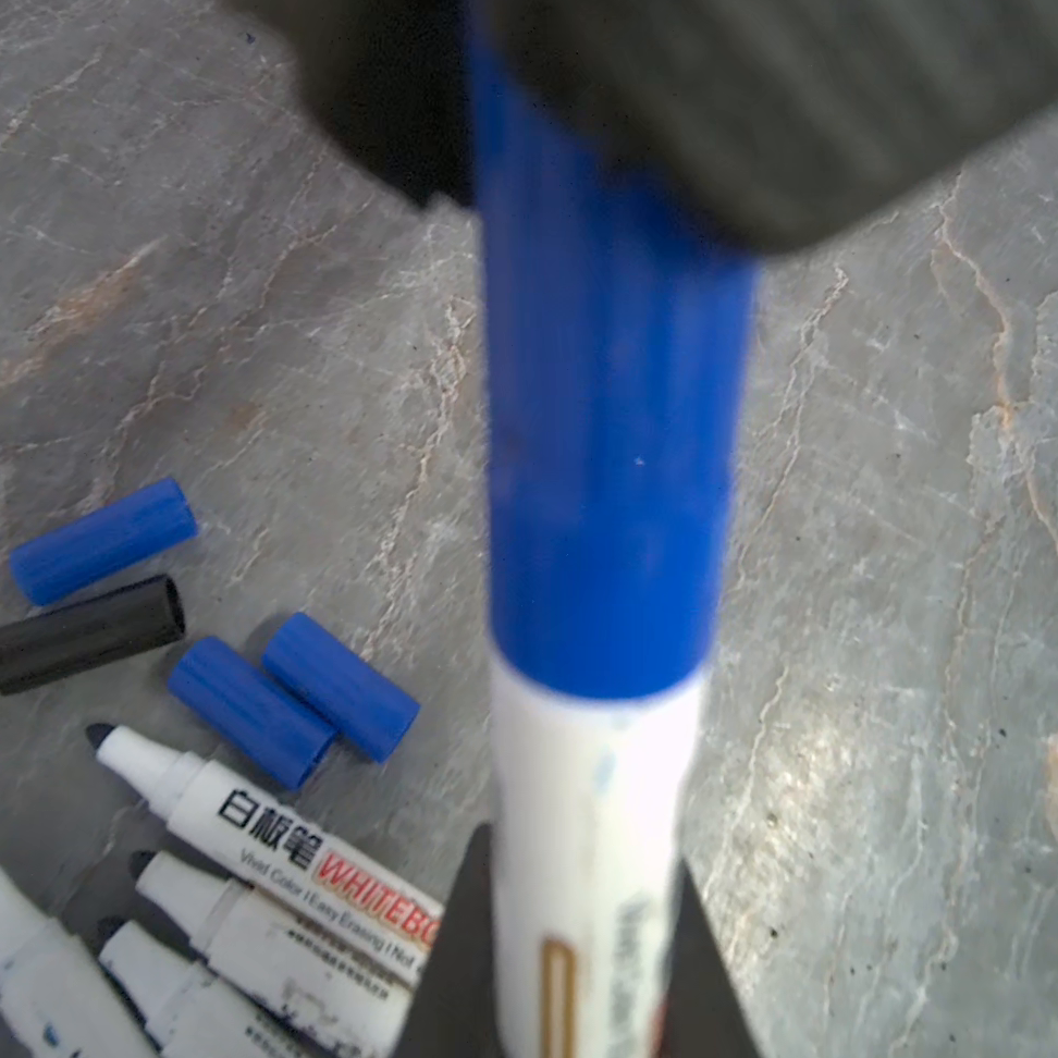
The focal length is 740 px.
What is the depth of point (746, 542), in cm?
20.1
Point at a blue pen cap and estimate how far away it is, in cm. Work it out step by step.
Position in the image: (314, 664)
Endpoints: (274, 636), (402, 736)
Size in pixels = √((402 − 274)² + (736 − 636)²) = 162 px
Actual size ≈ 3.4 cm
Depth = focal length × actual size / size in pixels = 740 × 3.4 / 162 = 15.5 cm
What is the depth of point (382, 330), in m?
0.204
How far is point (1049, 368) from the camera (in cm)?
25.1
